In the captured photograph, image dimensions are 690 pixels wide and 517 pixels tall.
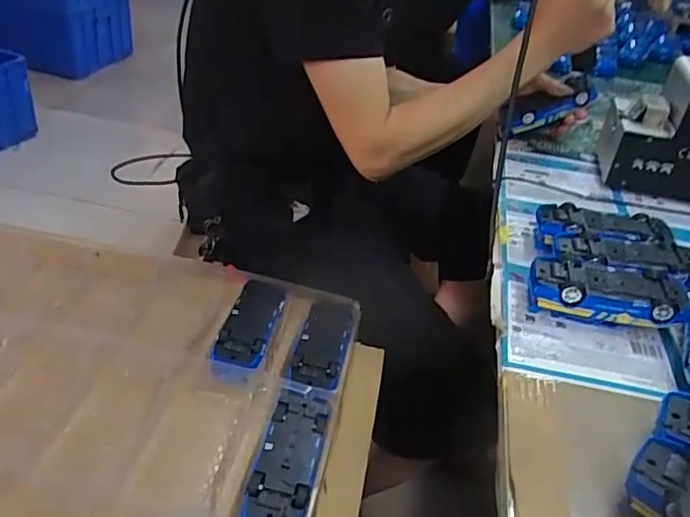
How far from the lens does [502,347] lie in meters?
0.501

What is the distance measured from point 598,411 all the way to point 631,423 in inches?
0.92

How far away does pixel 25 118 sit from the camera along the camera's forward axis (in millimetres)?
2210

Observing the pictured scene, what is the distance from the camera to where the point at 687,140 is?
27.94 inches

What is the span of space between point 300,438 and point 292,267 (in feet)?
1.364

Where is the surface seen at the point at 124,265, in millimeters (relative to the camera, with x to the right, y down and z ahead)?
(-278, 9, 742)

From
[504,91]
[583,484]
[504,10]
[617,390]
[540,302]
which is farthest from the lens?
[504,10]

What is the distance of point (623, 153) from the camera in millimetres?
736

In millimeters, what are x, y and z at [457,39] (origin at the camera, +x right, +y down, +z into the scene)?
(382, -741, 1973)

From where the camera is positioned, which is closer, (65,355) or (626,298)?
(626,298)

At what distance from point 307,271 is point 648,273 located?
20.31 inches

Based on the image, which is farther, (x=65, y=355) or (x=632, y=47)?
(x=632, y=47)

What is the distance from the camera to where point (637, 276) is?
1.717 ft

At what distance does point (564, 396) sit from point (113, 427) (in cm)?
40.3

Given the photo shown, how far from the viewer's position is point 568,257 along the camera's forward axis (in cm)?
54.6

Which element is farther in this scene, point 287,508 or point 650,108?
point 650,108

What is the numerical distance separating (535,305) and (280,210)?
17.95 inches

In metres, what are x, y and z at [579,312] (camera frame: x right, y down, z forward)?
(0.206, 0.048, 0.511)

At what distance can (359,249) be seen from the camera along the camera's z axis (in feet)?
2.955

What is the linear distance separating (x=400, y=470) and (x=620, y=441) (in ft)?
1.573

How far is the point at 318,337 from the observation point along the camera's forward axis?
0.646m

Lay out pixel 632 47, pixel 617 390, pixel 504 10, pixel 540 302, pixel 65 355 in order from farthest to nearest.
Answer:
pixel 504 10
pixel 632 47
pixel 65 355
pixel 540 302
pixel 617 390

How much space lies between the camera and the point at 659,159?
726mm
